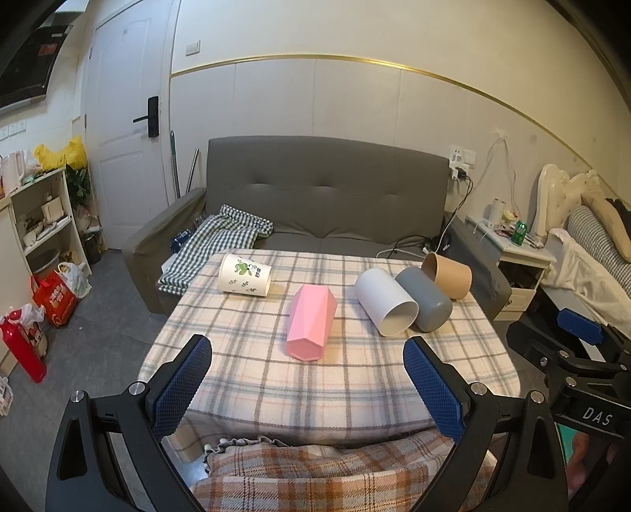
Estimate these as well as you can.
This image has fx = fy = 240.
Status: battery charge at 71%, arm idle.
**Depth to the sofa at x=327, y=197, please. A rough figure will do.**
1.04 metres

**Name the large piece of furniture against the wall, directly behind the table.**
A grey sofa

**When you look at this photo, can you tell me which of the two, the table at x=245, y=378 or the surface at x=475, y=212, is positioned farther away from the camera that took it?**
the surface at x=475, y=212

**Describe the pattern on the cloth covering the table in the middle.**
Plaid, with crossing stripes

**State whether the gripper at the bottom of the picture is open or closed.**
Open

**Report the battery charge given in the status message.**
The battery charge is 71%.

